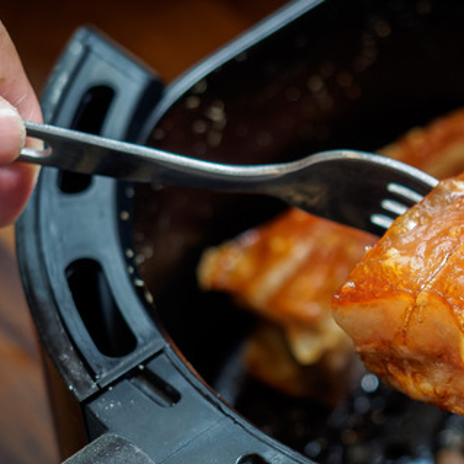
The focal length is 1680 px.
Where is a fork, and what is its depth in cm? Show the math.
Pixel: (291, 181)
Edges: (24, 149), (422, 198)
Span in pixels = sqrt((422 - 24)^2 + (198 - 149)^2) = 401 px
True span: about 6.9 cm
Distance from the camera = focal length * true span / span in pixels = 1680 * 6.9 / 401 = 28.9 cm
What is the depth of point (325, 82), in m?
0.373
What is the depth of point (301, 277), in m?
0.362
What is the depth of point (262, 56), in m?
0.349
